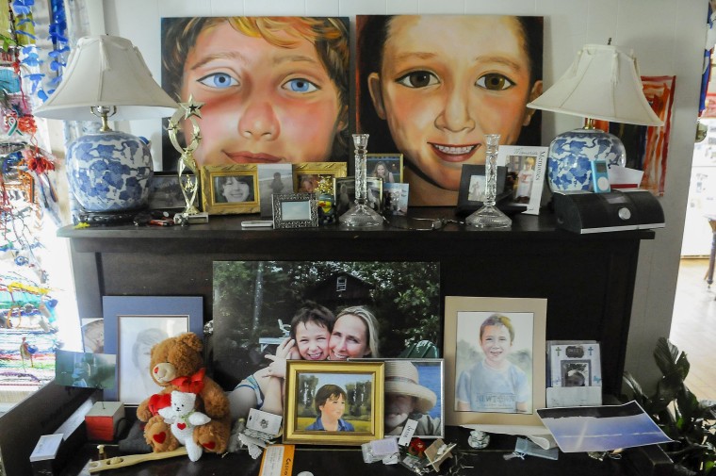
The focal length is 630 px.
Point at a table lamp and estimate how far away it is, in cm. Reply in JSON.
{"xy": [108, 150], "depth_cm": 169.9}
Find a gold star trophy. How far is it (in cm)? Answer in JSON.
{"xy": [187, 155], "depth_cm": 183.6}
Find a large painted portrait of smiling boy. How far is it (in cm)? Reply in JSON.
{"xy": [447, 90], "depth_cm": 202.8}
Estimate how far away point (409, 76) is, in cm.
202.6
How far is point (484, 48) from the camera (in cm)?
201.7
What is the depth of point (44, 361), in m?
2.12
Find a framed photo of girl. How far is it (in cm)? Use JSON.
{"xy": [495, 360], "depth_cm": 181.4}
